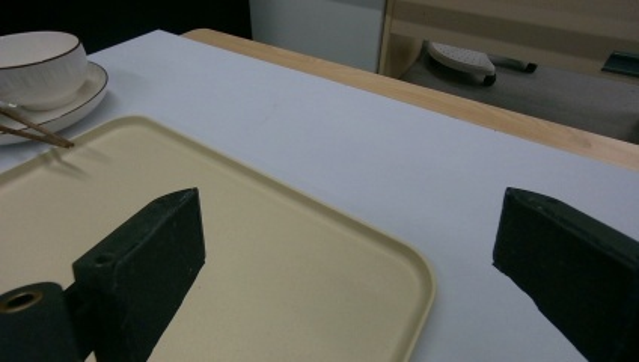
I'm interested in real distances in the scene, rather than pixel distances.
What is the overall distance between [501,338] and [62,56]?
0.468 meters

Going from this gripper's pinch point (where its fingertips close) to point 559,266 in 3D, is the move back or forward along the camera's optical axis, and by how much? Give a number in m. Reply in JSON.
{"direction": "back", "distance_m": 0.037}

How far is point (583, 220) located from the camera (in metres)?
0.074

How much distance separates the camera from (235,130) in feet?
1.188

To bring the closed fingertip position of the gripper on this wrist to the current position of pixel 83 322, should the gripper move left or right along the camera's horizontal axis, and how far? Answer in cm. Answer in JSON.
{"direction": "left", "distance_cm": 5.0}

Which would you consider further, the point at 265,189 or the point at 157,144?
the point at 157,144

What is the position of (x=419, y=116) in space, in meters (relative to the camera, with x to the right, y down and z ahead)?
(0.120, -0.077, 0.386)

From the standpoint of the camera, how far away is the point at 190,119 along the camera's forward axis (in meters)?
0.378

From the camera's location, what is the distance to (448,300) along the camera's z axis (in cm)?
22.1

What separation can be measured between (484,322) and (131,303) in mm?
217

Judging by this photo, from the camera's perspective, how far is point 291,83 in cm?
44.2

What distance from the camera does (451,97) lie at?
441 mm

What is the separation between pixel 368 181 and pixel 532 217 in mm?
223

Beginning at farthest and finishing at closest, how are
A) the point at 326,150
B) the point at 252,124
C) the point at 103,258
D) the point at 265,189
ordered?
the point at 252,124 > the point at 326,150 > the point at 265,189 > the point at 103,258

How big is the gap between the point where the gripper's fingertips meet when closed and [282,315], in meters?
0.130

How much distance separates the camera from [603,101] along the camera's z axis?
58.67 inches

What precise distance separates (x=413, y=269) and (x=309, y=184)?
11.8 cm

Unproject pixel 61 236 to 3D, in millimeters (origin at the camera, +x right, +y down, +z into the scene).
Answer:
(-202, 43, 255)

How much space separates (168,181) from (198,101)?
0.145 meters

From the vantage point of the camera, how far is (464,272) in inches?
9.32

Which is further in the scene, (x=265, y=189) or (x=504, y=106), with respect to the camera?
(x=504, y=106)

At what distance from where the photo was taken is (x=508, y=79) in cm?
163.9

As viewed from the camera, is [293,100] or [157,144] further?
[293,100]

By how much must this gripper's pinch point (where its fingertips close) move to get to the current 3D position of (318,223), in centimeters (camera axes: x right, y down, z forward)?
(-0.9, 2.6, 15.3)

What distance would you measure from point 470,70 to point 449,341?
1.676 meters

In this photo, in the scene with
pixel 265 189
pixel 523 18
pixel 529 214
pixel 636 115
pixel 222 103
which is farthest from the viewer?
pixel 636 115

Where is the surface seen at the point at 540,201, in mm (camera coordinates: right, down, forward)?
(57, 5, 83)
